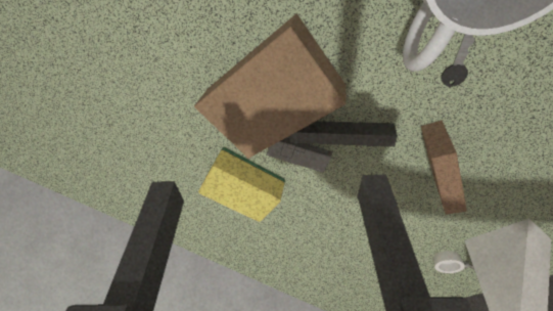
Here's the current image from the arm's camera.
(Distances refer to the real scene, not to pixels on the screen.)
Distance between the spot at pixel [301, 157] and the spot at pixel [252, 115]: 85 millimeters
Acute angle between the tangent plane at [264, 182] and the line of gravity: 0 deg
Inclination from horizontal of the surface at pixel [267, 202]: 1 deg
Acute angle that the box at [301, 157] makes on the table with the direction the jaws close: 16 deg
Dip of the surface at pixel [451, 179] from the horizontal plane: 0 deg
